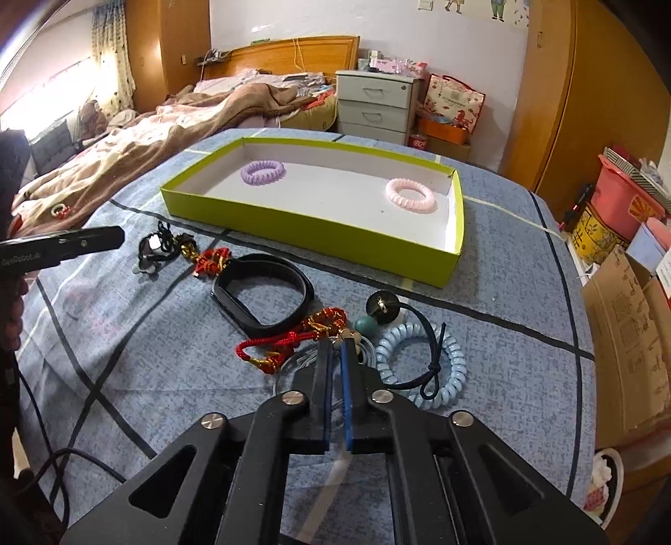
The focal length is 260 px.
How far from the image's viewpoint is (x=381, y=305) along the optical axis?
151 millimetres

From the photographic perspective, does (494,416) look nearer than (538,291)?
Yes

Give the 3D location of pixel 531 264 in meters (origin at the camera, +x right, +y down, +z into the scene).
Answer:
(0.184, -0.016, 0.189)

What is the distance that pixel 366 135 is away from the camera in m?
1.222

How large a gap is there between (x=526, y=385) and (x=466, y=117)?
1.576 meters

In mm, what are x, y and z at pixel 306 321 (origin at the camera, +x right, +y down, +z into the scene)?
(-16, 23, 146)

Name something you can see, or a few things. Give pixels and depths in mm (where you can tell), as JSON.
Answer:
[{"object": "light-blue coil tie", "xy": [420, 363]}, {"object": "black wristband", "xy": [262, 289], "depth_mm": 168}, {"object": "purple coil hair tie", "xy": [263, 172]}, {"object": "pink coil hair tie", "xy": [410, 196]}, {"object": "lime-green shallow box", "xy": [302, 235], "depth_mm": 182}, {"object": "red knotted cord", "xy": [289, 342]}]

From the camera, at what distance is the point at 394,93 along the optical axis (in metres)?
0.981

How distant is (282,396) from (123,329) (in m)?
0.149

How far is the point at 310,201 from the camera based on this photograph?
237 millimetres

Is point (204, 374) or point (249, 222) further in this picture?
point (249, 222)

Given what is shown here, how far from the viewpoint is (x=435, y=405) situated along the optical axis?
0.116 metres

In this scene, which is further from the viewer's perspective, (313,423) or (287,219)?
(287,219)

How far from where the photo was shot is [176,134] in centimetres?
58.9

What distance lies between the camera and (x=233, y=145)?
0.287 meters

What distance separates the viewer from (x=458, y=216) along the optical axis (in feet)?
0.606

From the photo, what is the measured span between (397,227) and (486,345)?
4.72 inches

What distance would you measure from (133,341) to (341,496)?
0.518ft
